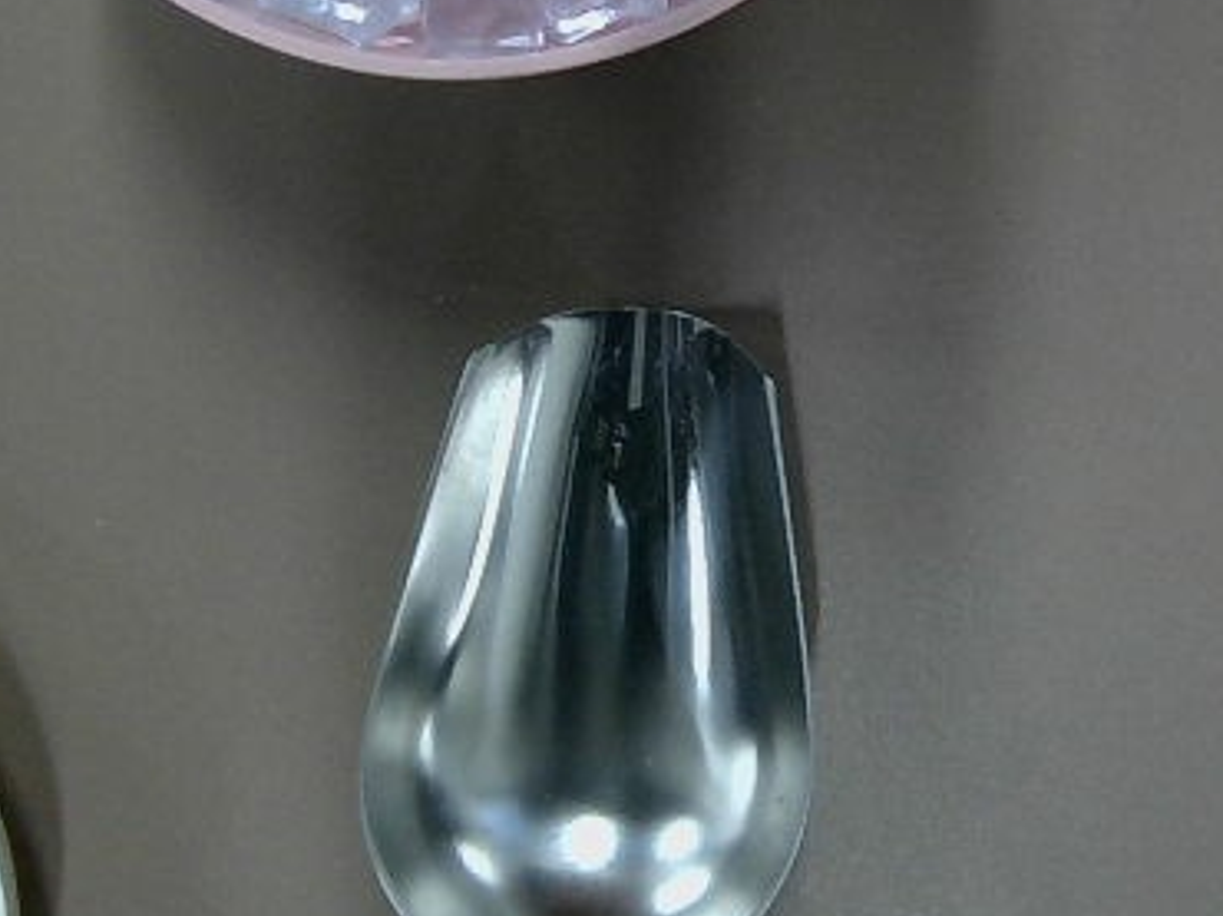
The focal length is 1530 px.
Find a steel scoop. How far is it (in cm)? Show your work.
Pixel: (590, 729)
Endpoints: (375, 697), (808, 697)
Size in pixels = 808 − 375 = 433 px
True size ≈ 9.4 cm
Depth = focal length × true size / size in pixels = 1530 × 9.4 / 433 = 33.2 cm
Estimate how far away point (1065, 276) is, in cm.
35.6
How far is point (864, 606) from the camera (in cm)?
36.2
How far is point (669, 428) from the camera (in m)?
0.34
